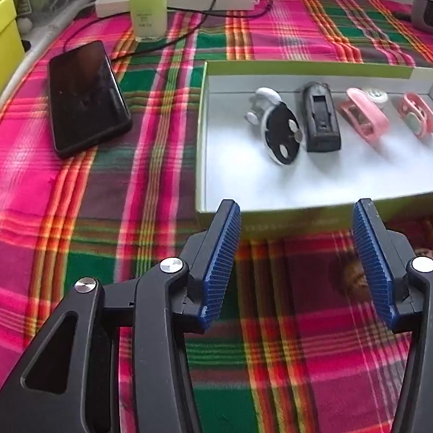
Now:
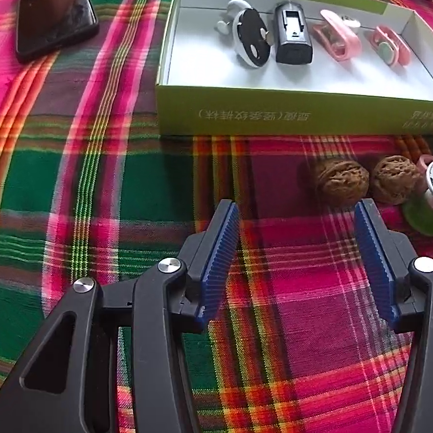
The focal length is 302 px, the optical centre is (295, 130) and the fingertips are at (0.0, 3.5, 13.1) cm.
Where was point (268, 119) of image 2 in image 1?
[302, 225]
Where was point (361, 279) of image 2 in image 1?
[383, 358]
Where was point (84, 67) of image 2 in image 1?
[124, 167]
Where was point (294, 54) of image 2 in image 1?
[323, 144]
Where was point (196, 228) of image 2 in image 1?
[242, 322]
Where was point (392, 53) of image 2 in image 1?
[419, 123]
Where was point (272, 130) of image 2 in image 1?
[306, 231]
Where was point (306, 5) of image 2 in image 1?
[333, 81]
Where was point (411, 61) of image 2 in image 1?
out of view
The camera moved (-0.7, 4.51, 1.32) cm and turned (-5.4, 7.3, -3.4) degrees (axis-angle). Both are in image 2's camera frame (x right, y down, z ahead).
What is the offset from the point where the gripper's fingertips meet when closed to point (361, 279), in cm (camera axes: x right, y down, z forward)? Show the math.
Same point in image 1: (383, 358)
Lens distortion: too large to triangulate
Depth by eye ≈ 13.2 cm
Right of the camera ≈ 3.2 cm
Down from the camera ≈ 7.3 cm
From the fingertips = (right, down, depth) - fingertips = (3.2, 7.3, 13.2) - (0.0, 3.5, 13.1) = (3.2, 3.8, 0.1) cm
Is that point where the fingertips would close? no
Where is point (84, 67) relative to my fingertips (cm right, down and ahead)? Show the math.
Same point in image 1: (124, 167)
Lens distortion: too large to triangulate
Depth by eye ≈ 16.8 cm
Right of the camera ≈ -14.6 cm
Down from the camera ≈ -4.3 cm
From the fingertips = (right, down, depth) - fingertips = (-14.6, -4.3, 16.8) - (0.0, 3.5, 13.1) = (-14.6, -7.8, 3.7) cm
Is that point where the fingertips would close? no
